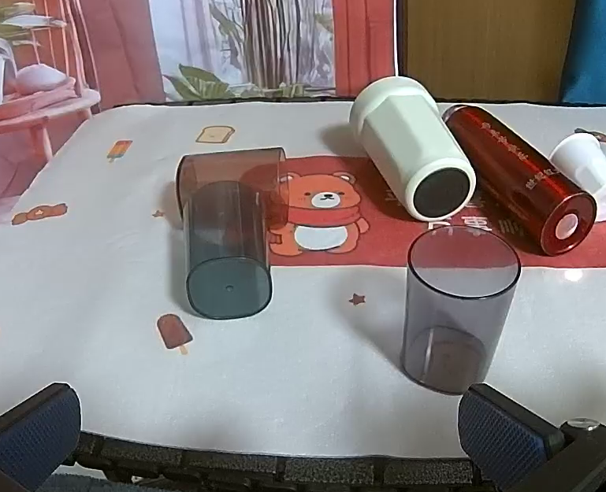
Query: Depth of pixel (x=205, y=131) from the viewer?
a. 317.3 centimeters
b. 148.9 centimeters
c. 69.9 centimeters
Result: c. 69.9 centimeters
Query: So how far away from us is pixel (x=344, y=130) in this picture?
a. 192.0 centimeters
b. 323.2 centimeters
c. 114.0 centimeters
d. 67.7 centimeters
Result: d. 67.7 centimeters
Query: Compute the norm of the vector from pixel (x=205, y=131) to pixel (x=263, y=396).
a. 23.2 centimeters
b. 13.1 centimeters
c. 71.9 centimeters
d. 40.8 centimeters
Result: d. 40.8 centimeters
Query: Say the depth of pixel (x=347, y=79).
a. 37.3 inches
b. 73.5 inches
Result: a. 37.3 inches
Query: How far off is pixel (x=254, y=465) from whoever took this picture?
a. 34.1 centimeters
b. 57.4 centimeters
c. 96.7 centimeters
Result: a. 34.1 centimeters
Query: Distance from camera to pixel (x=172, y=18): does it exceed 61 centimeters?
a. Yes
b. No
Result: a. Yes
